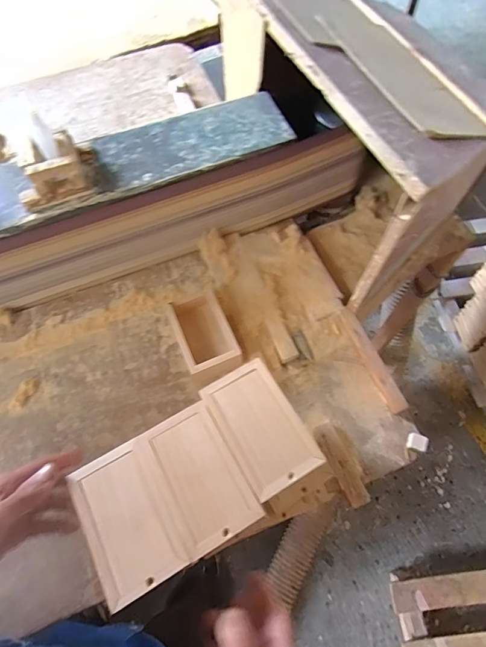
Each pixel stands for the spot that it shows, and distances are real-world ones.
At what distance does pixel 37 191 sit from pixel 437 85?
54.1 cm

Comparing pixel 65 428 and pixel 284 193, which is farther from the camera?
pixel 284 193

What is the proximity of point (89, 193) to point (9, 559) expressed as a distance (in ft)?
1.573

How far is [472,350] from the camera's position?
1218 mm

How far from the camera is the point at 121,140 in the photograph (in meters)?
0.539

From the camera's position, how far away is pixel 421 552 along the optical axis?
111.9cm

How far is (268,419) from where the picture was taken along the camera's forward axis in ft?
1.263

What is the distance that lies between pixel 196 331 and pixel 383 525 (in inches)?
38.52

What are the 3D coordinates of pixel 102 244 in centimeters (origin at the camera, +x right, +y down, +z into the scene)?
(-21.6, -12.1, 57.4)

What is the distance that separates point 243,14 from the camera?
0.535m

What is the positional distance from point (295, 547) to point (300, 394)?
0.792m

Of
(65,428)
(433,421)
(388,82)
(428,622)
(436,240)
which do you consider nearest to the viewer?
(388,82)

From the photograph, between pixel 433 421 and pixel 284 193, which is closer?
pixel 284 193

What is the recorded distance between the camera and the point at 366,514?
1.176m

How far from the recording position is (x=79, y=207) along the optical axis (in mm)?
500

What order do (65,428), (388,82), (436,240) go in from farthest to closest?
(436,240), (65,428), (388,82)

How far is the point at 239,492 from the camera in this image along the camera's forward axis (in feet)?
1.166

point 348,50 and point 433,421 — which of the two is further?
point 433,421

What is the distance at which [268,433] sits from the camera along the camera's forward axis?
0.379 meters

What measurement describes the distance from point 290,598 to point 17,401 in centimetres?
93.6

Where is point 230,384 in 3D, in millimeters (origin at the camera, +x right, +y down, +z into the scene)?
(-13, 66, 403)

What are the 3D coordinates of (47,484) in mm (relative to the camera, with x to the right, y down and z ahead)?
(-187, 155, 359)

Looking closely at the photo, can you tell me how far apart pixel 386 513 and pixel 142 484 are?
1.069 m
